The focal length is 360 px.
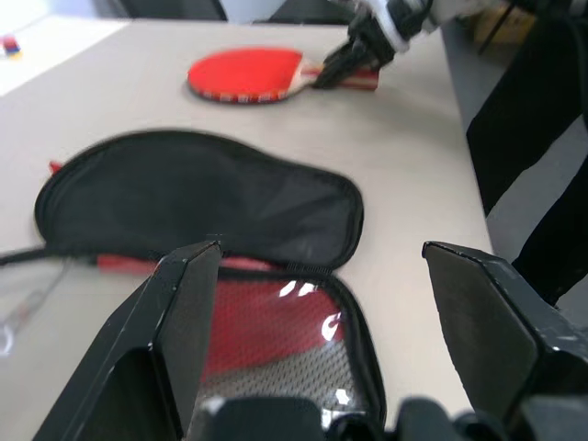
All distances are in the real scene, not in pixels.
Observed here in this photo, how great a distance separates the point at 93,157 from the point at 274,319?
26.8 cm

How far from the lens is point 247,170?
0.347 metres

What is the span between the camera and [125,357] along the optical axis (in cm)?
5.8

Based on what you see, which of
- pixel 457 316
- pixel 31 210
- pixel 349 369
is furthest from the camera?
pixel 31 210

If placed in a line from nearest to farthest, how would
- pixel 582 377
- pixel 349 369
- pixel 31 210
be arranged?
pixel 582 377 → pixel 349 369 → pixel 31 210

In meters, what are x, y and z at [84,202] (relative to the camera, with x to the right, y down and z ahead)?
(-0.187, -0.017, 0.318)

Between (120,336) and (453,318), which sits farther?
(453,318)

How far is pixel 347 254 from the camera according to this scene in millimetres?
263

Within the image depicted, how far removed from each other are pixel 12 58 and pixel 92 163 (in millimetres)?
450

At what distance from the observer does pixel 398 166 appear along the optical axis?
35.9 cm

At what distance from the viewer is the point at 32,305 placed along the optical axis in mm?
254

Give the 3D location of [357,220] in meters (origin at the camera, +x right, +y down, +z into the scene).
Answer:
(0.050, -0.002, 0.288)

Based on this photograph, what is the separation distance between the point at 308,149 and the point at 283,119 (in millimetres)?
68

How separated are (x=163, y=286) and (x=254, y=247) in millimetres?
201

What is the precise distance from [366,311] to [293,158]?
0.189 metres

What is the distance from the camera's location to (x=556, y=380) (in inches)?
2.32

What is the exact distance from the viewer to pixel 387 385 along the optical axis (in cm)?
20.1

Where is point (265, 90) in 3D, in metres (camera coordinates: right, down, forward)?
(-0.036, -0.164, 0.450)

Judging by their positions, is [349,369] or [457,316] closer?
[457,316]

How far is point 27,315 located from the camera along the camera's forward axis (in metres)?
0.249

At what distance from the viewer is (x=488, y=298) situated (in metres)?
0.072

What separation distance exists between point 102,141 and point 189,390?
375 mm

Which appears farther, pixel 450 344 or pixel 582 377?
pixel 450 344
